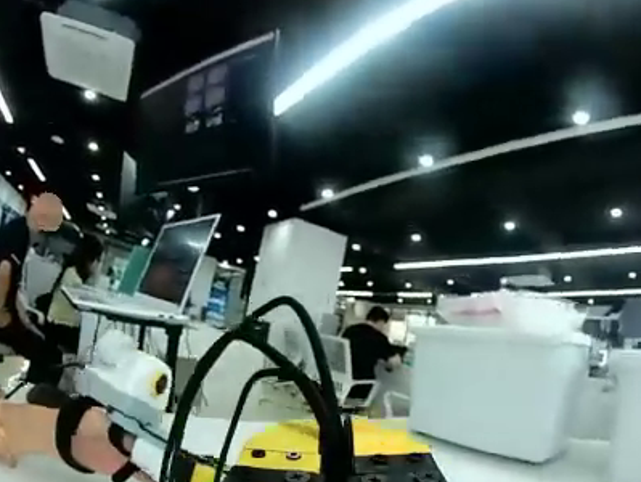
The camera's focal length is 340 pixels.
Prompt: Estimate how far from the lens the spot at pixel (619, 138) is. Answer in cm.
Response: Approx. 218cm

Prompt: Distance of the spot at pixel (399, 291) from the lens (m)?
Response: Approx. 5.62m

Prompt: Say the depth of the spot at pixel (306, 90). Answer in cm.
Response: Approx. 242cm

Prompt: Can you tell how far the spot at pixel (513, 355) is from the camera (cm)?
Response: Approx. 57cm

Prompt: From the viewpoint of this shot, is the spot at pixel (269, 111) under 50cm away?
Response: No

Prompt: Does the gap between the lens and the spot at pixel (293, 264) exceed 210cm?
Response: Yes

